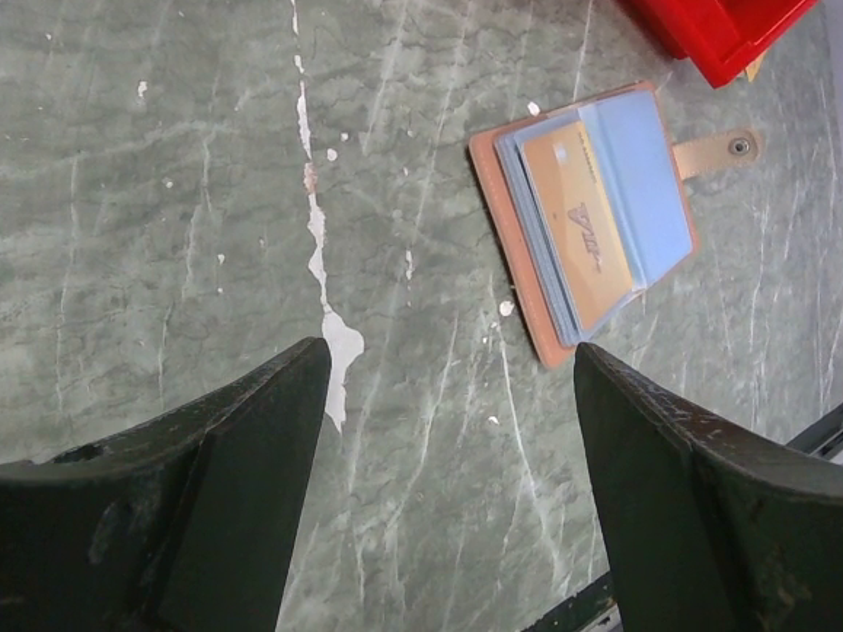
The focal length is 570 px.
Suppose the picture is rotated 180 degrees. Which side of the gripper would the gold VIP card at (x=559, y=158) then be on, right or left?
left
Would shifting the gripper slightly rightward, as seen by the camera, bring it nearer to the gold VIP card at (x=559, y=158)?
yes
